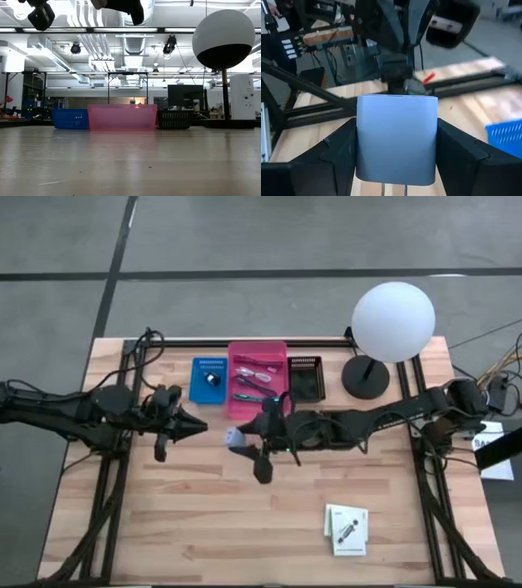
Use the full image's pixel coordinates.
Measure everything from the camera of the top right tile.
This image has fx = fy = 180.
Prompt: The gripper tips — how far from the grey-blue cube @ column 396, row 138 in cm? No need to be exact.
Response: 2 cm

